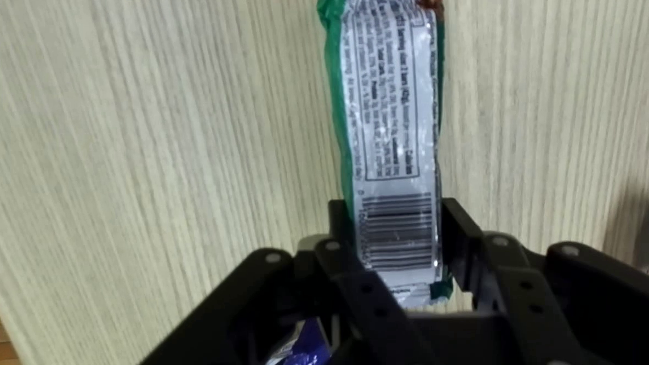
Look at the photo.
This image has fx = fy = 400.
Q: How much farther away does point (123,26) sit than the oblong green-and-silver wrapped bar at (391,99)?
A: 28 millimeters
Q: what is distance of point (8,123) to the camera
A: 182 millimeters
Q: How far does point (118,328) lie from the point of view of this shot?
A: 220 millimeters
